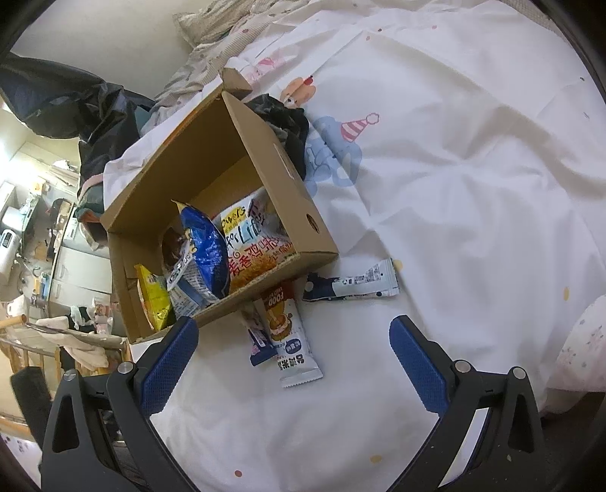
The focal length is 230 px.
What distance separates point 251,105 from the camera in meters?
0.31

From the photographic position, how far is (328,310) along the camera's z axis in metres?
0.21

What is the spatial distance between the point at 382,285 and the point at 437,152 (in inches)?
5.57

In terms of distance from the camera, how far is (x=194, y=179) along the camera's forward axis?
291mm

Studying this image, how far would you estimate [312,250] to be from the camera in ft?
0.52

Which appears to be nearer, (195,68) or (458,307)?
(458,307)

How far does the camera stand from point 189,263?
0.24m

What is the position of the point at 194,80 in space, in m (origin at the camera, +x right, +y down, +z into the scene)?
(-0.387, -0.674, 0.671)

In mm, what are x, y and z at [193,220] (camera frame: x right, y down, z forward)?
(-101, -31, 220)

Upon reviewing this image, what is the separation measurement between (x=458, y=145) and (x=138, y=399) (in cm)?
28.1

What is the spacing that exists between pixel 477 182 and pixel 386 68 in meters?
0.19

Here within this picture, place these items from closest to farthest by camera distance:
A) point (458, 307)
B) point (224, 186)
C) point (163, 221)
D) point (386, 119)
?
point (458, 307)
point (386, 119)
point (224, 186)
point (163, 221)

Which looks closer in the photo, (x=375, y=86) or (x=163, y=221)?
(x=375, y=86)

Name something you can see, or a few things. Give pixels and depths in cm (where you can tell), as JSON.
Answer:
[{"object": "bed", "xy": [473, 159], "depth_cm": 15.4}, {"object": "box", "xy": [303, 211]}, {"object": "bar", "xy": [287, 333], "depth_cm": 21.6}]

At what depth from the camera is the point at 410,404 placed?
5.57 inches

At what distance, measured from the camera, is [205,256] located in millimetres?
210

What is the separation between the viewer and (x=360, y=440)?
0.491 ft

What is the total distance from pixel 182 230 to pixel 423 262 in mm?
328
